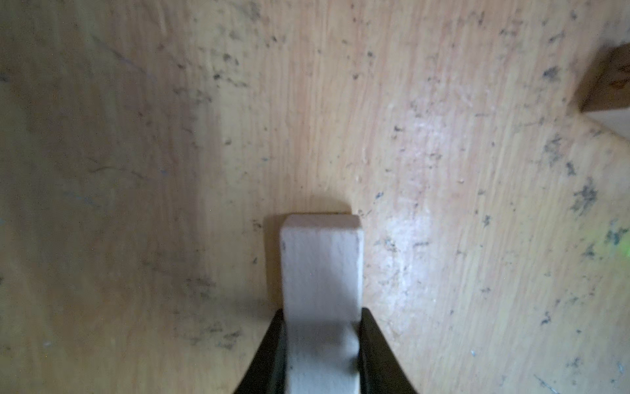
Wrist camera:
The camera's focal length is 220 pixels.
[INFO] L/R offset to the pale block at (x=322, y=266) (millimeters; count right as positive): 1
